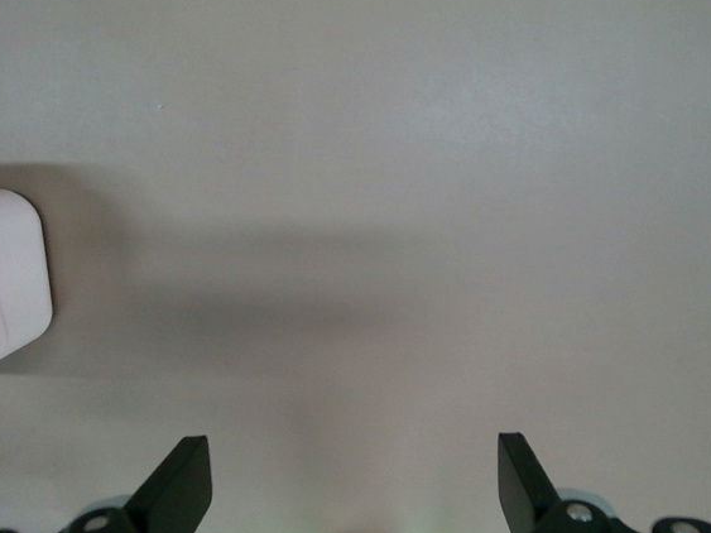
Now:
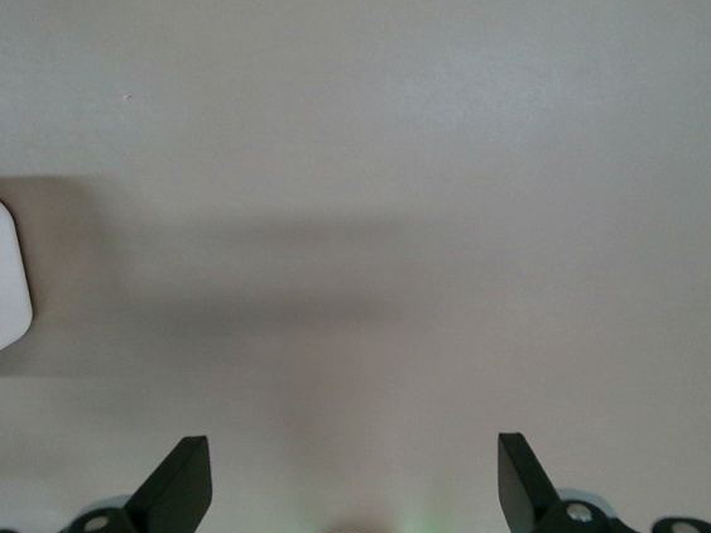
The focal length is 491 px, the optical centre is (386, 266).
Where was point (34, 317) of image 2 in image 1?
[54, 316]
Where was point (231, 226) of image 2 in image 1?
[253, 235]
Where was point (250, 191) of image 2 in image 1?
[274, 202]
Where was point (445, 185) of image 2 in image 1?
[463, 204]
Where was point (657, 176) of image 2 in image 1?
[668, 204]
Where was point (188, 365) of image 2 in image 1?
[202, 370]
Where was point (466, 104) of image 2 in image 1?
[488, 127]
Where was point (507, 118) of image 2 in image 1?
[526, 142]
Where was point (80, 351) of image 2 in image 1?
[95, 352]
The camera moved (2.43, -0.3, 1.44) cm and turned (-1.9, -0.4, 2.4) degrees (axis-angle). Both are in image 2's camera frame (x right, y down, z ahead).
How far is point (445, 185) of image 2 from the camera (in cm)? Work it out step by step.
Same point in image 1: (463, 204)
Lens distortion: small
Corrected for the turn = (463, 204) rotated by (1.9, 0.4, -2.4) degrees = (464, 184)
Parallax in x = 464 - 445 = 19 px
Pixels from centre = 464 - 386 = 78 px
Depth = (focal length * move right - pixels from centre * move ahead) / parallax = (491 * 2.43 - 78 * 1.44) / 19 = (1193.13 - 112.32) / 19 = 1080.81 / 19 = 56.9 cm
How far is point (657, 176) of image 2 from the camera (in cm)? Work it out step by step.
Same point in image 1: (668, 204)
Lens distortion: small
Corrected for the turn = (668, 204) rotated by (1.9, 0.4, -2.4) degrees = (671, 175)
Parallax in x = 671 - 657 = 14 px
Pixels from centre = 671 - 386 = 285 px
Depth = (focal length * move right - pixels from centre * move ahead) / parallax = (491 * 2.43 - 285 * 1.44) / 14 = (1193.13 - 410.4) / 14 = 782.73 / 14 = 55.9 cm
